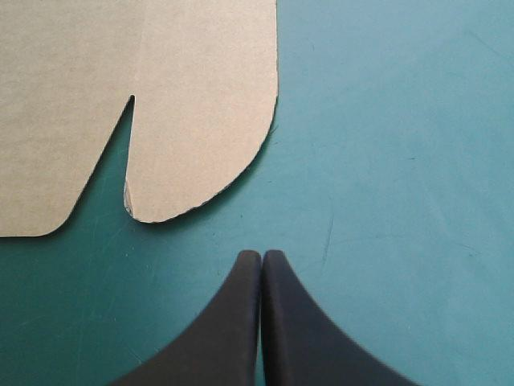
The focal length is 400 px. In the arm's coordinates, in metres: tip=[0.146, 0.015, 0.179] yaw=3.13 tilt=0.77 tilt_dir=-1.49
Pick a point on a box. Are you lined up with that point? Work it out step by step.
Box: at (120, 64)
Spot straight below the gripper: (273, 308)
Offset right in the picture: about -0.110 m
Offset up in the picture: about 0.165 m
Picture right, in the arm's axes = (cos(yaw), sin(yaw)) = (cos(3.13), sin(3.13)) = (-1.000, 0.012)
Picture up, in the arm's axes = (-sin(yaw), cos(yaw)) = (-0.012, -1.000)
Move = offset right * picture right + offset up * picture up = -0.110 * (-1.000, 0.012) + 0.165 * (-0.012, -1.000) = (0.108, -0.166) m
Target = tip + move = (0.146, 0.015) + (0.108, -0.166) = (0.254, -0.151) m
Distance to move = sqrt(0.108^2 + (-0.166)^2) = 0.198 m
Lined up (within 0.02 m)? 0.198 >= 0.02, so no
